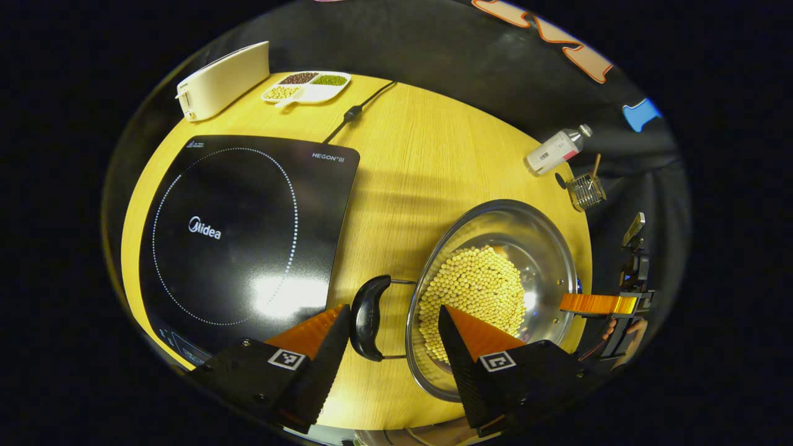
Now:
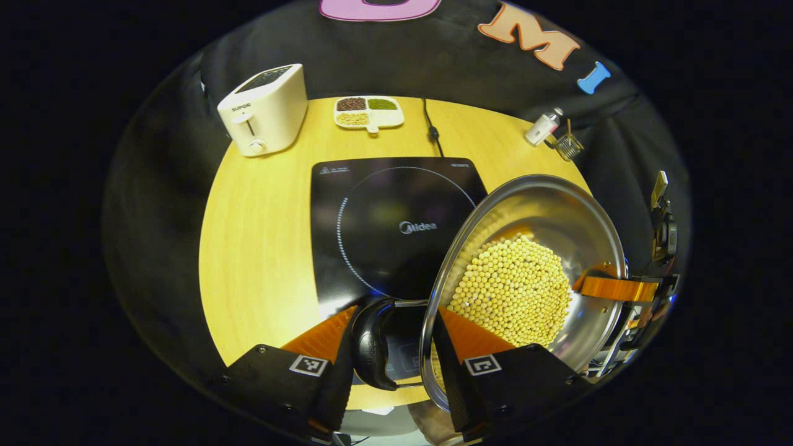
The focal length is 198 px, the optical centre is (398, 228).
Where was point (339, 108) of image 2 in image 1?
[283, 81]
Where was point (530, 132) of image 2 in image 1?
[535, 153]
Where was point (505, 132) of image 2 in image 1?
[497, 144]
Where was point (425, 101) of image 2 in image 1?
[394, 84]
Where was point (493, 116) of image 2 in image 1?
[492, 122]
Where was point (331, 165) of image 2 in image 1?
[201, 139]
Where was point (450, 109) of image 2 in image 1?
[425, 98]
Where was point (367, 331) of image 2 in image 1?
on the gripper
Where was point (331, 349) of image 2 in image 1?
on the gripper
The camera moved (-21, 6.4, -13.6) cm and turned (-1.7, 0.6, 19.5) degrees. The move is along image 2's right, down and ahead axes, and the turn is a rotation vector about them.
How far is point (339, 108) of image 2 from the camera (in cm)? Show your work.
Match in image 1: (283, 81)
Lens distortion: too large to triangulate
Depth ≈ 37.1 cm
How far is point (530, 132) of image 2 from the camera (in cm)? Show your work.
Match in image 1: (535, 153)
Lens distortion: too large to triangulate
Depth ≈ 46.3 cm
